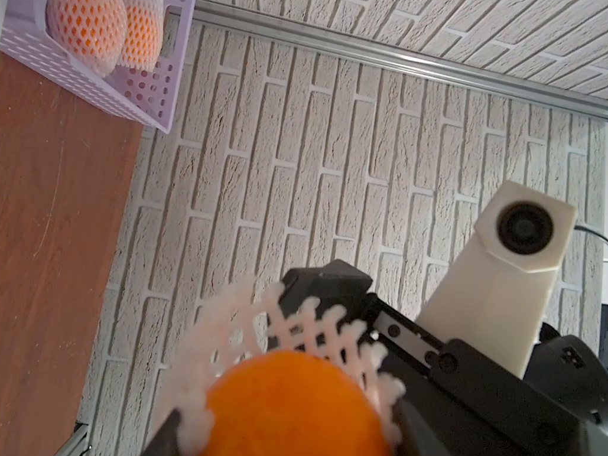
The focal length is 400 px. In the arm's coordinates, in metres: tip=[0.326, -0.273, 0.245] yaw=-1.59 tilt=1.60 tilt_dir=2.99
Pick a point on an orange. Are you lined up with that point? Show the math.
Orange: at (298, 445)
Going straight down, the gripper lands at: (187, 405)
Offset right in the picture ≈ 0.017 m
Offset up in the picture ≈ 0.013 m (measured parallel to the ground, though from here the point appears below the landing spot)
Picture right, in the arm's axes = (cos(yaw), sin(yaw)) = (cos(-1.59), sin(-1.59)) = (-0.019, -1.000)
Picture up, in the arm's axes = (-sin(yaw), cos(yaw)) = (1.000, -0.019)
Move = offset right × picture right + offset up × picture up = 0.017 × (-0.019, -1.000) + 0.013 × (1.000, -0.019) = (0.013, -0.017) m
Goal = tip + move = (0.326, -0.273) + (0.013, -0.017) = (0.339, -0.290) m
Length of the move = √(0.013² + (-0.017)²) = 0.021 m
Lined up (within 0.02 m)? 0.021 ≥ 0.02, so no
